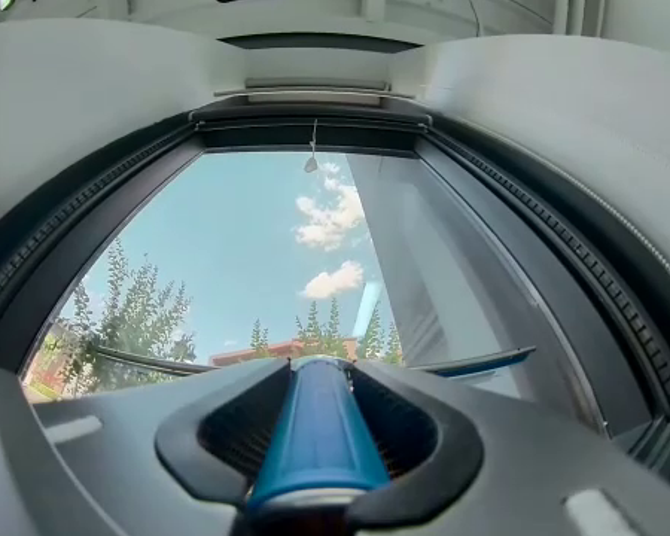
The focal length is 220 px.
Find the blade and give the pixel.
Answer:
(468,365)

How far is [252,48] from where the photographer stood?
2.936 feet

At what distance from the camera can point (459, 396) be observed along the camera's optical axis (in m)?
0.062

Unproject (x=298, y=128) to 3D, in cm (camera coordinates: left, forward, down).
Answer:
(9.5, 52.8, -37.0)

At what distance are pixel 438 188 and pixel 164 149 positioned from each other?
0.646 meters

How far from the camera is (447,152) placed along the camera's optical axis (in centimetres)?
45.4

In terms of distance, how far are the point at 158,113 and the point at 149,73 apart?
99 mm

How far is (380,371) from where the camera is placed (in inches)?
3.58

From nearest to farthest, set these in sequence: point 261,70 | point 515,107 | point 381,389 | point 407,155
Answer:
point 381,389, point 515,107, point 407,155, point 261,70

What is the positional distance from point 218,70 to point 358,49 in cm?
74.3

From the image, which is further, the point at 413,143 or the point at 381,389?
the point at 413,143

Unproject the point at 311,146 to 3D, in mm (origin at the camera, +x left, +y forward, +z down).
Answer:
(64, 584, -346)

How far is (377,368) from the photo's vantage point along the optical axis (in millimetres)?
95

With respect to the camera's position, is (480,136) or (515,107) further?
(480,136)

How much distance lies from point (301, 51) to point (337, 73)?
224 mm

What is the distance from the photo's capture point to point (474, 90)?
0.408 m

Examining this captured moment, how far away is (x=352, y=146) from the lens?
0.595 metres

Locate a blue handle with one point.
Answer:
(313, 428)

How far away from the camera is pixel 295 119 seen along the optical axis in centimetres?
50.7
